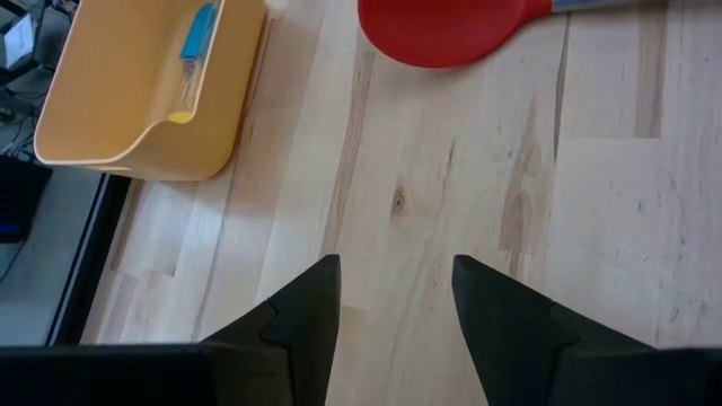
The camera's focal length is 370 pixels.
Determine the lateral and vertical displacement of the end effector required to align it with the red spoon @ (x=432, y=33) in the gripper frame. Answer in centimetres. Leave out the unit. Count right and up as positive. [+3.0, +7.8]
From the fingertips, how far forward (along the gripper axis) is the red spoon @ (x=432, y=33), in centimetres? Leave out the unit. 14.4
